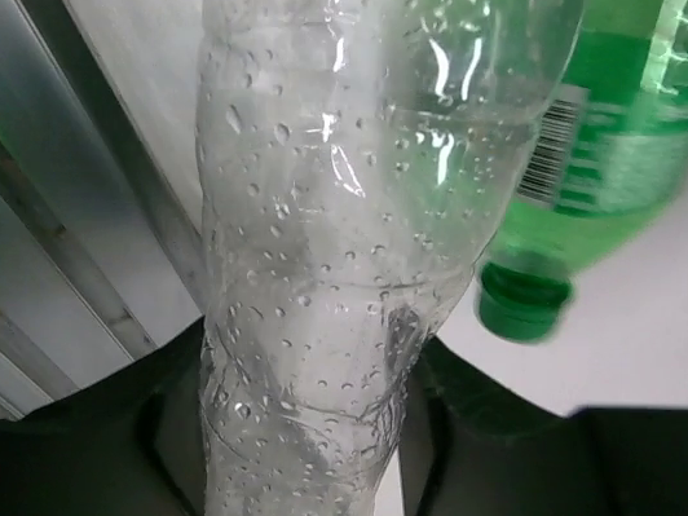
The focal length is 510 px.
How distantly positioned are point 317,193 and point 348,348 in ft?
0.109

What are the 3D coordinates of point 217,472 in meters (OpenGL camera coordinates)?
(-0.030, -0.050, -0.118)

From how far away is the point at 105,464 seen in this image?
0.064 meters

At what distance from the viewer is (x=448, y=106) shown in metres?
0.092

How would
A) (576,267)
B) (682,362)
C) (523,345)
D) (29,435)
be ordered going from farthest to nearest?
(682,362) → (523,345) → (576,267) → (29,435)

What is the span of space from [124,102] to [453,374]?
0.094 meters

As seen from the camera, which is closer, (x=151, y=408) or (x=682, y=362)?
(x=151, y=408)

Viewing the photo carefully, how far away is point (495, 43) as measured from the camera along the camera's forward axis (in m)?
0.090

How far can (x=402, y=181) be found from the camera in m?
0.095

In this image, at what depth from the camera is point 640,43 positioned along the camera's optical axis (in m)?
0.107

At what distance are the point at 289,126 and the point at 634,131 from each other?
0.258ft

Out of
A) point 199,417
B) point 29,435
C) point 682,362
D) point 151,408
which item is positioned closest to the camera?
point 29,435

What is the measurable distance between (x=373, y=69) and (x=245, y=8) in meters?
0.024

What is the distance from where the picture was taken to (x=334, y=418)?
112 millimetres

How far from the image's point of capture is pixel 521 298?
0.554ft

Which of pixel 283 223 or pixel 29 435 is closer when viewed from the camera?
pixel 29 435

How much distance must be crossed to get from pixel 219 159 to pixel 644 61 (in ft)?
0.298

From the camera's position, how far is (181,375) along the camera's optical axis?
9.3cm

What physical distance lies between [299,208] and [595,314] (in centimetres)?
25.2

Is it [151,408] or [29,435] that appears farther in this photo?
[151,408]

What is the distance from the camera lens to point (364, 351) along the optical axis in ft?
0.350

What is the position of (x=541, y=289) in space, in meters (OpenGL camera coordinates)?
(0.065, -0.010, -0.168)

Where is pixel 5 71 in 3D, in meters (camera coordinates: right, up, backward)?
(-0.072, 0.040, -0.105)
